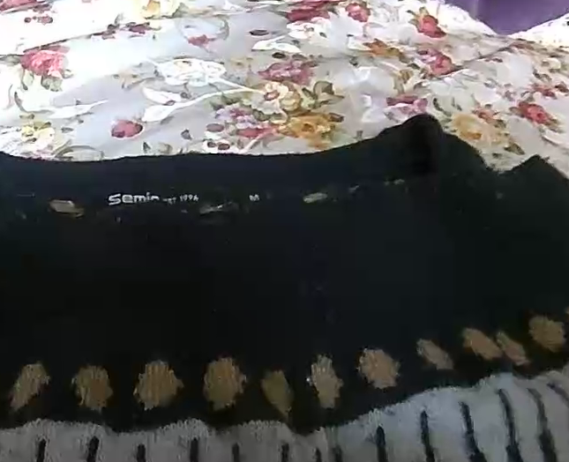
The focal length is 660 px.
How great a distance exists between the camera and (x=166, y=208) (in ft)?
0.658

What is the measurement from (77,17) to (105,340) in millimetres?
208

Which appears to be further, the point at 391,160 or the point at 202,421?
the point at 391,160

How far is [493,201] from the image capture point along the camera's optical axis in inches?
8.48

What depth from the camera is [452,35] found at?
1.224ft

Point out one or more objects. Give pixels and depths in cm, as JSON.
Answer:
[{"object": "knitted sweater", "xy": [119, 301], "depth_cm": 15.6}, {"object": "flowered bedspread", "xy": [164, 63], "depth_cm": 28.3}]

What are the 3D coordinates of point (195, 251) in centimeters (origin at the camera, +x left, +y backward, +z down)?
(2.4, -17.9, 0.6)

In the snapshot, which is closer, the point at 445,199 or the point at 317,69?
the point at 445,199

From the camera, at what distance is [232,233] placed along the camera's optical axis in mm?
190

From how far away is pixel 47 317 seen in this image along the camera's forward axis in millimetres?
146

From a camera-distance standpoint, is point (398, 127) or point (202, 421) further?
point (398, 127)

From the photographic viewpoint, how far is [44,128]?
233mm

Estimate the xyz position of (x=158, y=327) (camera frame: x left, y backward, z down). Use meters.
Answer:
(0.029, -0.149, 0.022)

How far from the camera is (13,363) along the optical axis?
5.21 inches

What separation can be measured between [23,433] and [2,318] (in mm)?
36

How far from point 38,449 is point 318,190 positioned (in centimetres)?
13.3

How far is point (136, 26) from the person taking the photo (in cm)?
29.5

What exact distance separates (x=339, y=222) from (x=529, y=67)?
23.3 cm
